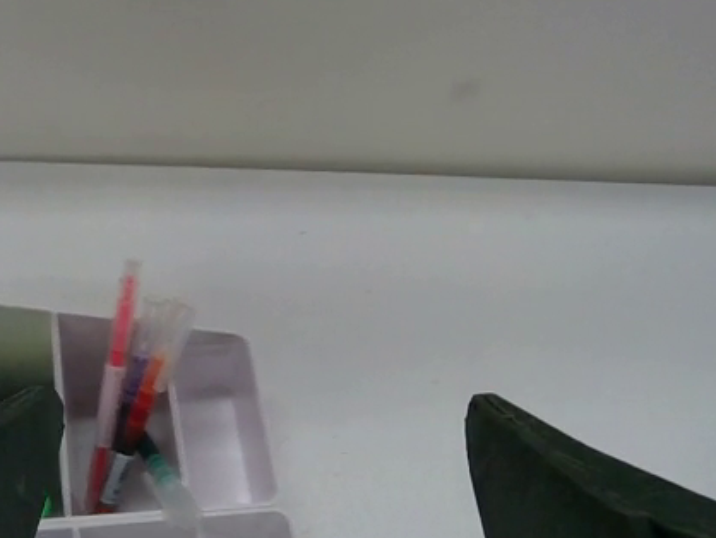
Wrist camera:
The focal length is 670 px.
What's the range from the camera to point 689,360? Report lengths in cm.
52.1
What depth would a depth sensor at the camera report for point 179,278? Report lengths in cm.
43.6
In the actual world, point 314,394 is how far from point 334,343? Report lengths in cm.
4.0
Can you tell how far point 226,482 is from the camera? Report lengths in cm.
37.2
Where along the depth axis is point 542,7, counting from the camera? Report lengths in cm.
43.1
